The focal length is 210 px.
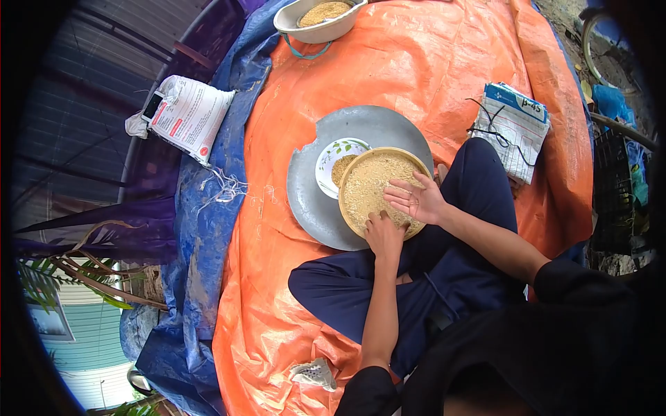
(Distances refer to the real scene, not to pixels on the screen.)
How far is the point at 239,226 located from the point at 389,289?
2.350 feet

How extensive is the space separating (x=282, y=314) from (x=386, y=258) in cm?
54.1

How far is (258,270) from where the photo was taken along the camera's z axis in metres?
0.814

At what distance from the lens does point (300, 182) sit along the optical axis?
2.488 ft

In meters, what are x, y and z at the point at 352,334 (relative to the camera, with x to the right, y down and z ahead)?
(0.029, 0.335, 0.457)

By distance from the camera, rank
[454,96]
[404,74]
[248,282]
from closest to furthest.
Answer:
1. [454,96]
2. [404,74]
3. [248,282]

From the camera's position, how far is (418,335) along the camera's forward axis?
0.353 metres

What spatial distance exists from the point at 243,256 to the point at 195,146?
0.591m

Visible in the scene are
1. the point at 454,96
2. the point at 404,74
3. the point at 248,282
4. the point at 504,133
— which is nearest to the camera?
the point at 504,133

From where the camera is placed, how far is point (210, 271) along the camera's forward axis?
0.752m

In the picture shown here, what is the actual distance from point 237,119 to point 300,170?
46.8 centimetres

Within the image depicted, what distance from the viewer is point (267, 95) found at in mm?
895

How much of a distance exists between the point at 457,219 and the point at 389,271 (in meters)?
0.187

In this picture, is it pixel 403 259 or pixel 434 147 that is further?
pixel 434 147

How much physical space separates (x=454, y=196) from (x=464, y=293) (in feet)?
0.742

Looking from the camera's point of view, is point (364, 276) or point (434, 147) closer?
point (364, 276)

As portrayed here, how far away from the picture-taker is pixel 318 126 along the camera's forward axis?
2.472 feet

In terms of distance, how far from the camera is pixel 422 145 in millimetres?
613

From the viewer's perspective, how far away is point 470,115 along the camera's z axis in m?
0.602

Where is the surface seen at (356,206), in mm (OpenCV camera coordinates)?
(46, 15, 615)

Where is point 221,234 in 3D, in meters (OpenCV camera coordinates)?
(-0.508, 0.143, 0.806)

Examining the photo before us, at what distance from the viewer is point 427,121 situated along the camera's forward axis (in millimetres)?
653

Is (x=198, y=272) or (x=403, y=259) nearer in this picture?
(x=403, y=259)
